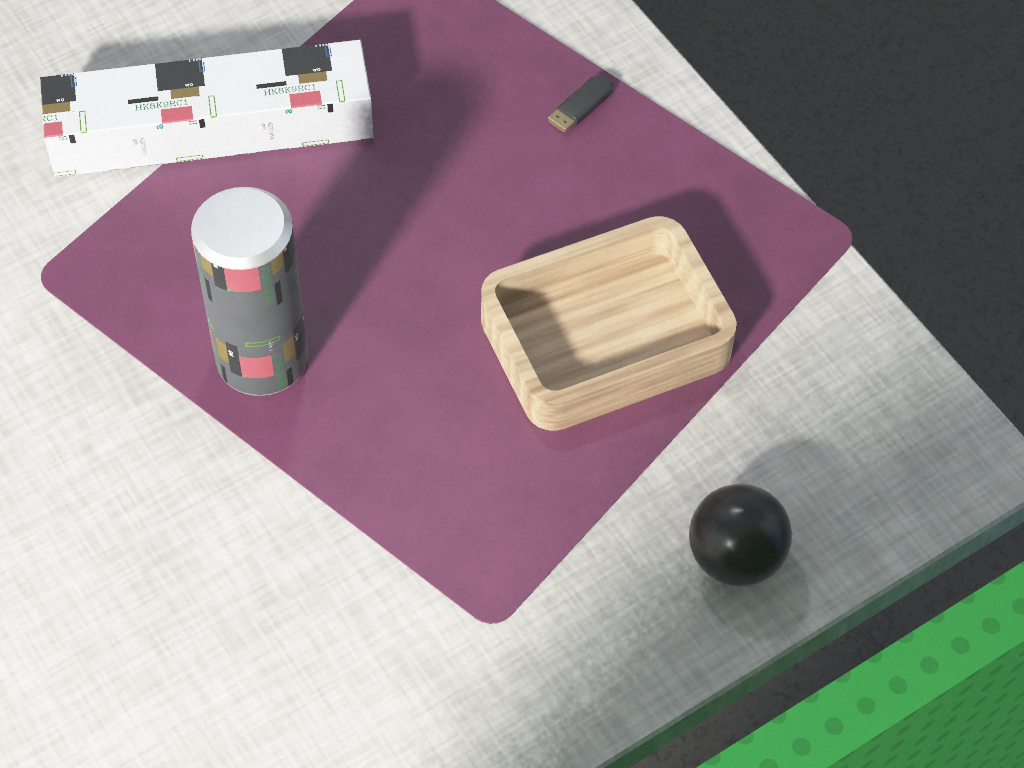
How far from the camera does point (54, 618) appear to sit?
1143 mm

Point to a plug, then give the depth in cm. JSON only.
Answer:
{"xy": [581, 103], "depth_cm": 132.2}

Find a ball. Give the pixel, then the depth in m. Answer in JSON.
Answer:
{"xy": [740, 535], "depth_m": 1.118}

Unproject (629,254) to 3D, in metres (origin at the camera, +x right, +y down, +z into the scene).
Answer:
(0.069, -0.076, 1.259)

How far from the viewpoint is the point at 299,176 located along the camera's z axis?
4.265 feet

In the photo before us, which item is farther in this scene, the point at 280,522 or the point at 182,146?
the point at 182,146

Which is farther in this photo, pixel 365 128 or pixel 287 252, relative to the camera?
pixel 365 128

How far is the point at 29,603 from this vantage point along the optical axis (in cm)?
114.8

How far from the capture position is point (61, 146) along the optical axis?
127.3cm

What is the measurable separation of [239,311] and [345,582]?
15.8cm

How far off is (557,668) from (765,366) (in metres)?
0.227

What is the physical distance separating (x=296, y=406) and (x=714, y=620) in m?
0.267

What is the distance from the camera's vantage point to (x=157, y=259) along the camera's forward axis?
126.6cm

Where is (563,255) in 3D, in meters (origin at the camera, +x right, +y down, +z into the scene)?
(0.030, -0.074, 1.235)

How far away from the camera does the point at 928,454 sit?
47.46 inches

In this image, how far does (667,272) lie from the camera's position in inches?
49.73

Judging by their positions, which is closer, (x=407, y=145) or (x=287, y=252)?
(x=287, y=252)

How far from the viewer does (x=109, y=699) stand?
3.672 feet

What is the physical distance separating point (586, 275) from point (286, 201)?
0.619 feet
